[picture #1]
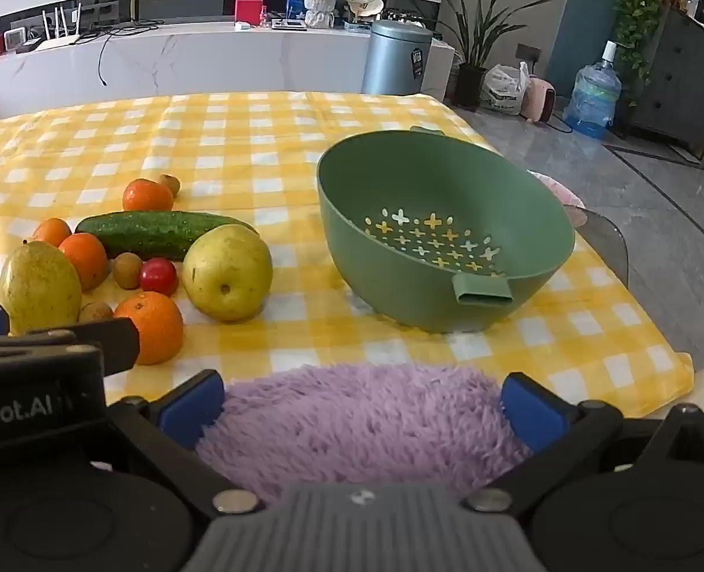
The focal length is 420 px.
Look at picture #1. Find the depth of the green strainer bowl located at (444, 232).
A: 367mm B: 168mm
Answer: A
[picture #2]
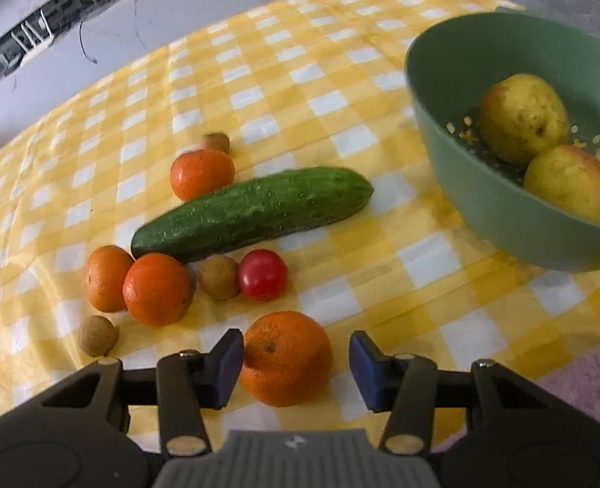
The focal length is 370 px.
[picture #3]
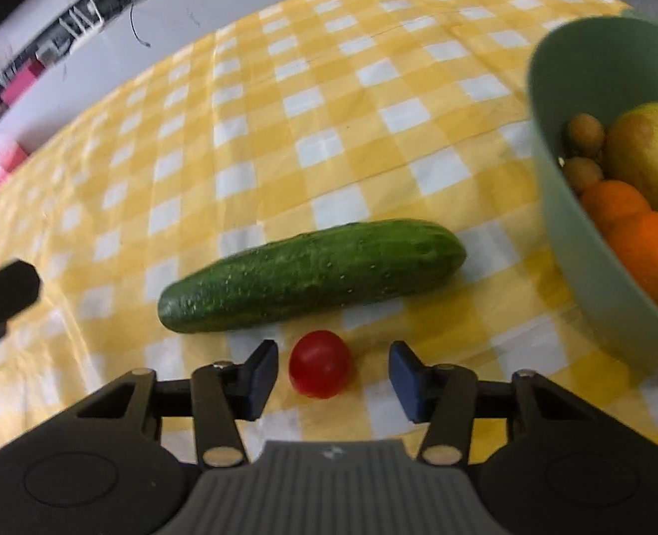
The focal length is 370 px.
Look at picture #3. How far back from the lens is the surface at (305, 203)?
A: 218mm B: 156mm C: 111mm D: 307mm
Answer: A
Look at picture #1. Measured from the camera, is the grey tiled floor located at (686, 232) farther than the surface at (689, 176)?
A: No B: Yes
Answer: A
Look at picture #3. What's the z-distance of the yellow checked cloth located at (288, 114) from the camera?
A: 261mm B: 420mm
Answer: A
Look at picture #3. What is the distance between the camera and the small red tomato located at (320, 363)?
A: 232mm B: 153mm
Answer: B
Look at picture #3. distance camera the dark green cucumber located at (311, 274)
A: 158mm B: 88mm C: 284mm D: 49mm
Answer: A
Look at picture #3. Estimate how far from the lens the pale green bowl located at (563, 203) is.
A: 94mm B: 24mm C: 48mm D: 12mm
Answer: A
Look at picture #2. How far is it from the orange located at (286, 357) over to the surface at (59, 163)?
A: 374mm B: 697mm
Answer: A
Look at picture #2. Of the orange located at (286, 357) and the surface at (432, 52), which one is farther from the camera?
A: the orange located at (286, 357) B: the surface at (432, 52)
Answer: B
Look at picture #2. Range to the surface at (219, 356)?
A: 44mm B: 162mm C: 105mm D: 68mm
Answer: C
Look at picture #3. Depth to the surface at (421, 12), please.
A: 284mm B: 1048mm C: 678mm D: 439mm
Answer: A
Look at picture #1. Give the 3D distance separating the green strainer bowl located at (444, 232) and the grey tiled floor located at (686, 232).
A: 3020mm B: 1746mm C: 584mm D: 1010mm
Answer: B
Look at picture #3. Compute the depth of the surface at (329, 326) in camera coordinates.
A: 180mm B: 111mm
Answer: A
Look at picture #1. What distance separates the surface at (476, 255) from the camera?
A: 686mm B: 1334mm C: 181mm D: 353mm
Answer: D
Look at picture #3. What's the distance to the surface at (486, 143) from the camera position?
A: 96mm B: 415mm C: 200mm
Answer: C
